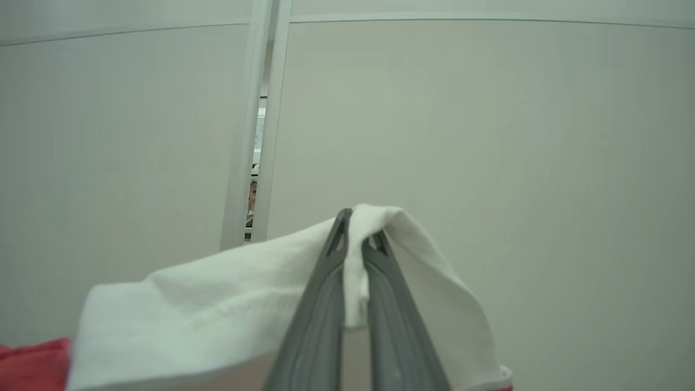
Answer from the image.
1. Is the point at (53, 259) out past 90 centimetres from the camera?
no
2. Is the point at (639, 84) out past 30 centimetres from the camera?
yes
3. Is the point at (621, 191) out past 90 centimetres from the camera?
no
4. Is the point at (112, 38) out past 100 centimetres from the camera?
no
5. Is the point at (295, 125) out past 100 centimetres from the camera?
no
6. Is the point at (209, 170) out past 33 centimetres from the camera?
yes
